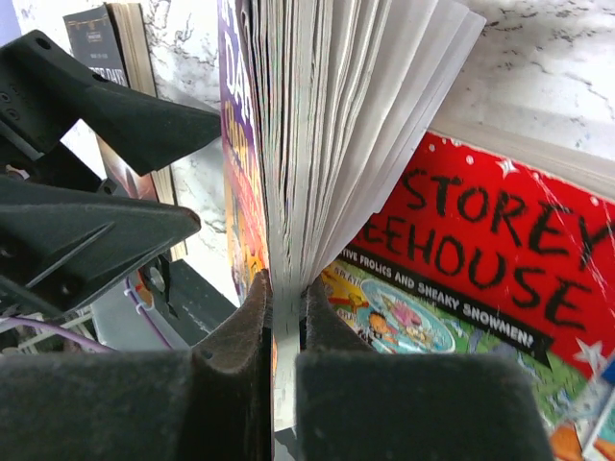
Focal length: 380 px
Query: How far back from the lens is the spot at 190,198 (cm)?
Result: 31.4
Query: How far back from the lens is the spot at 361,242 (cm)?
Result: 16.6
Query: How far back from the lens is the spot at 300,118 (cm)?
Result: 10.1
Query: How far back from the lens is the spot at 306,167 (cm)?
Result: 10.9
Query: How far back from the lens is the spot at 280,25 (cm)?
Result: 8.4
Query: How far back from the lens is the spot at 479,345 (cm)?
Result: 13.4
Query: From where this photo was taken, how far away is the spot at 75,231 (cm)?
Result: 16.3
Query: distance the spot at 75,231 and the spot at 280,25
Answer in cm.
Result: 13.3
